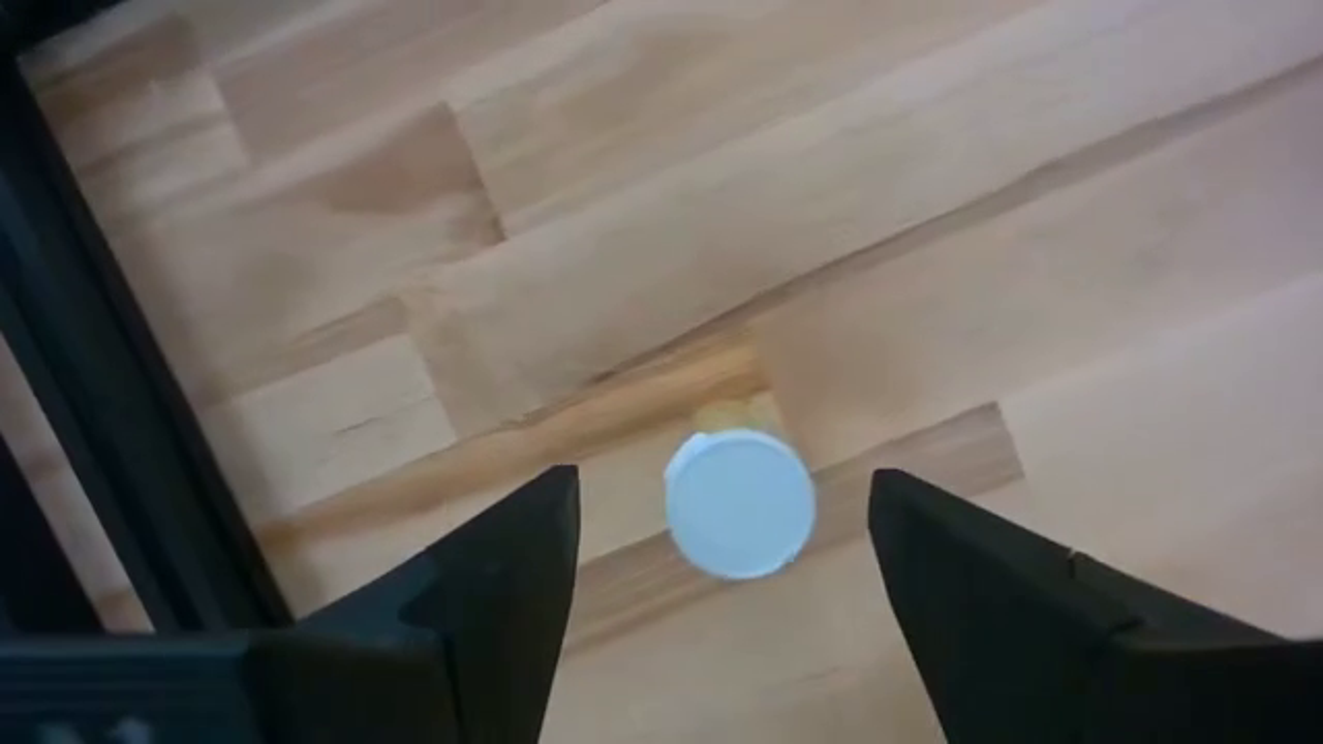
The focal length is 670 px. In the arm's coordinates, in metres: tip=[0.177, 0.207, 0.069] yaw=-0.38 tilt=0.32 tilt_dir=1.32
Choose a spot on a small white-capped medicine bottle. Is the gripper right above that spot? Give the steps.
Small white-capped medicine bottle: pixel (739, 503)
Where the gripper would land: (727, 486)
Error right in the image ~ 0.001 m
Error up in the image ~ -0.004 m
Image right, in the arm's axes = (cos(yaw), sin(yaw)) = (cos(-0.38), sin(-0.38)) = (0.929, -0.371)
Image up, in the arm's axes = (-sin(yaw), cos(yaw)) = (0.371, 0.929)
Move = error right * image right + error up * image up = 0.001 * (0.929, -0.371) + (-0.004) * (0.371, 0.929) = (-0.001, -0.004) m
Goal = tip + move = (0.177, 0.207) + (-0.001, -0.004) = (0.176, 0.203) m
Length of the move = sqrt((-0.001)**2 + (-0.004)**2) = 0.004 m
Lined up (within 0.02 m)? 0.004 < 0.02, so yes
